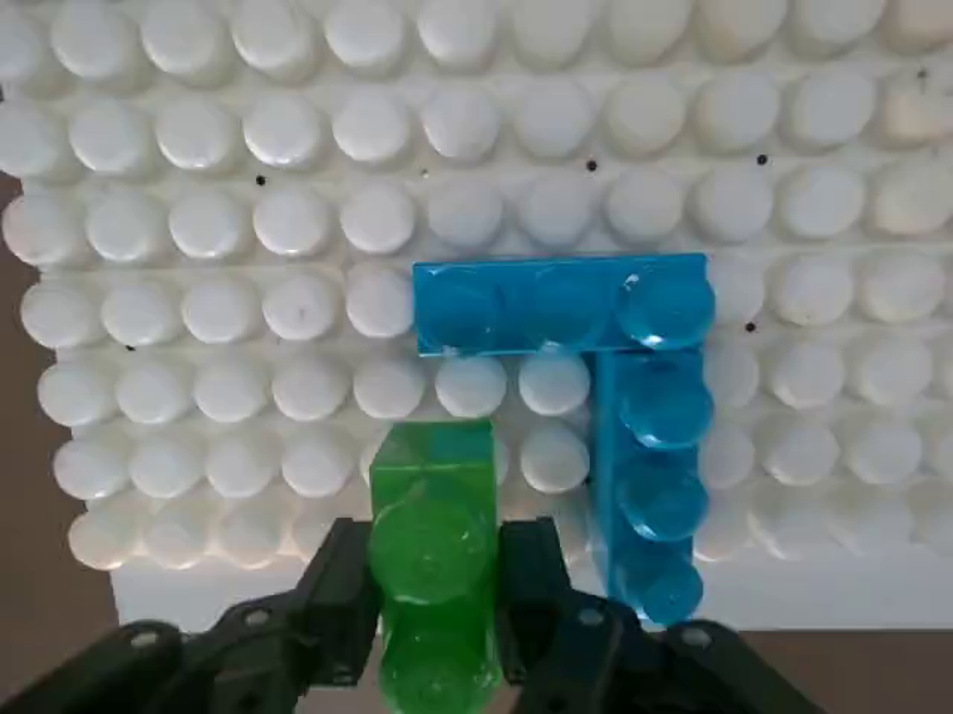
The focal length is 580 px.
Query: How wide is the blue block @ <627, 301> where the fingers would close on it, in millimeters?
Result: 28 mm
